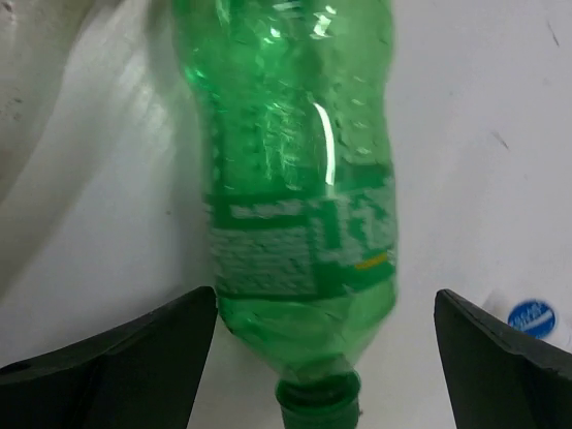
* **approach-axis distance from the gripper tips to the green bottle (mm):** 20
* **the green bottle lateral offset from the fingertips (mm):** left: 8
